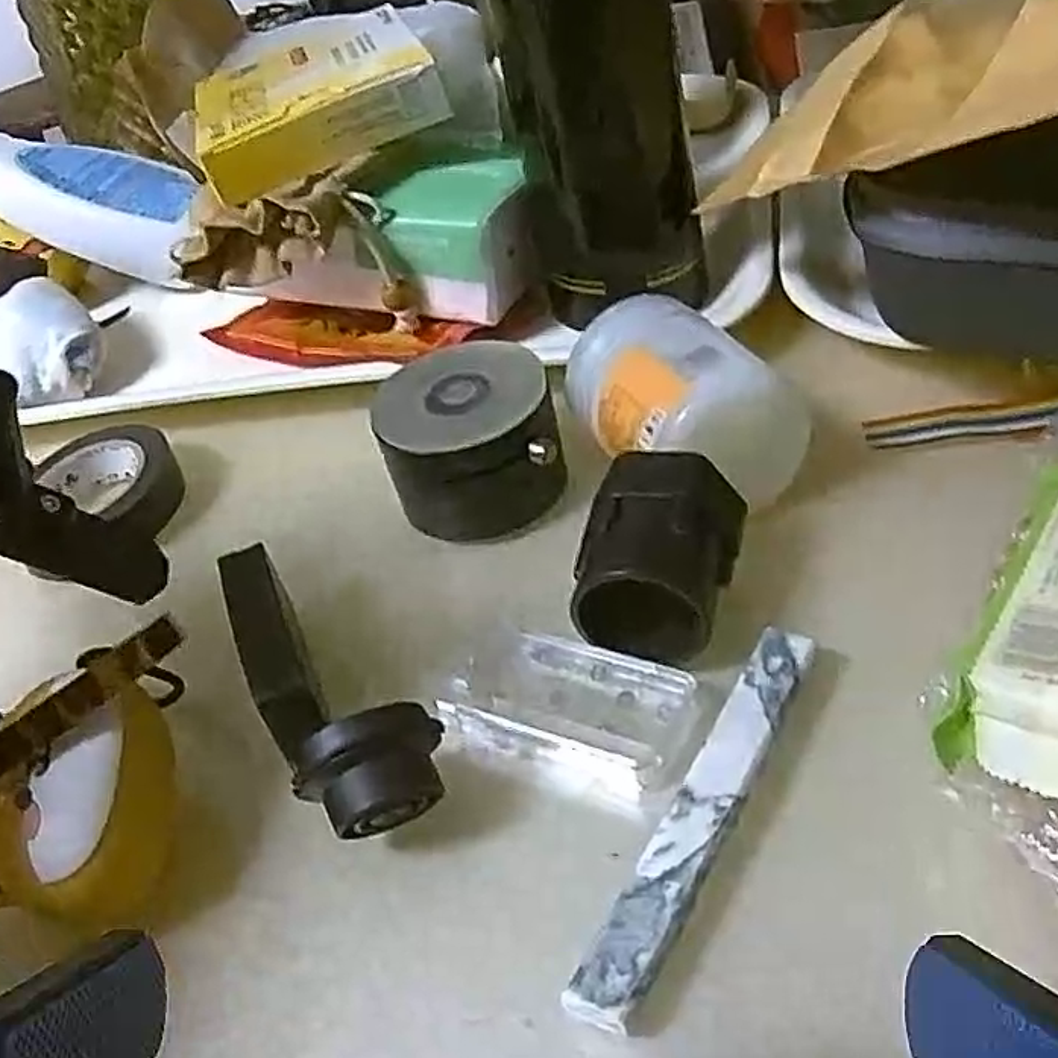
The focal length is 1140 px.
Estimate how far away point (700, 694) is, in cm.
30.6
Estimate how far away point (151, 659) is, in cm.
29.9
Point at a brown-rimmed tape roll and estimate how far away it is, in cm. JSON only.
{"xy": [69, 777], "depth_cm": 26.8}
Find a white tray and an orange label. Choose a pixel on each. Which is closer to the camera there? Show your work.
White tray: at (154, 358), depth ≈ 49.4 cm
Orange label: at (642, 393), depth ≈ 32.4 cm
Depths: 32.4 < 49.4
Answer: orange label
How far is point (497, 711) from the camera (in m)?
0.308
